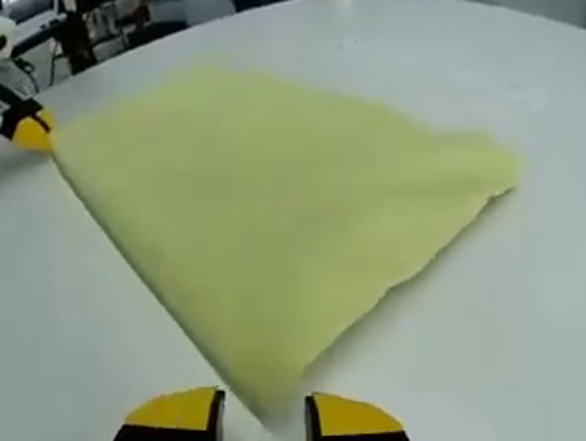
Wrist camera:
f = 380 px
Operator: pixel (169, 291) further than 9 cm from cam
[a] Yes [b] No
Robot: [a]
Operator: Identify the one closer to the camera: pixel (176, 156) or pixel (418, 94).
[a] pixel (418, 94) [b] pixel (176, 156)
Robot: [b]
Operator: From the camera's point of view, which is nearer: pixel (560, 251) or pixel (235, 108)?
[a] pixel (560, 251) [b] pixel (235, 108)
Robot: [a]
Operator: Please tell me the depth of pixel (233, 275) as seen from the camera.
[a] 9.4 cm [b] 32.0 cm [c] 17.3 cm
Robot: [c]
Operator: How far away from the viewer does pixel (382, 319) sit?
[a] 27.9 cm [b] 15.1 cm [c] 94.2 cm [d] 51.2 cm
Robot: [b]
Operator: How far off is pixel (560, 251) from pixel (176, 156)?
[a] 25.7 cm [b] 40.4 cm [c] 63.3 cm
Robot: [a]
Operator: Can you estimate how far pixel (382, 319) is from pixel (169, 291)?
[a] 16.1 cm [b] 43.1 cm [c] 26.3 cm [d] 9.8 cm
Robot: [d]
